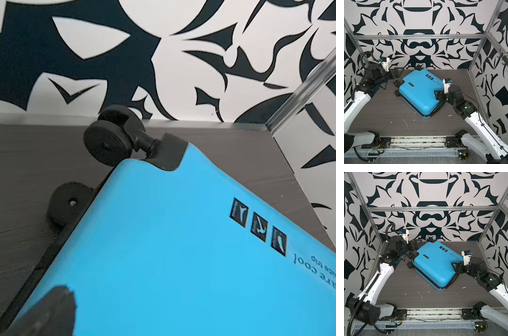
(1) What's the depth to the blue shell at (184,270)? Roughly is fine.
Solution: 0.29 m
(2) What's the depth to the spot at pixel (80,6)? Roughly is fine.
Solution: 0.45 m
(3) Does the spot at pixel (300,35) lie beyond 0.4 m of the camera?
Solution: Yes
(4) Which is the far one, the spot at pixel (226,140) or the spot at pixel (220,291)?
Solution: The spot at pixel (226,140)
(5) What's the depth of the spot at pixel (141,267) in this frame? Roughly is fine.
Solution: 0.27 m
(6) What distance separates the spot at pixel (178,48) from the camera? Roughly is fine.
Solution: 0.58 m
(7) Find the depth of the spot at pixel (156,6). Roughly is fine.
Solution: 0.49 m
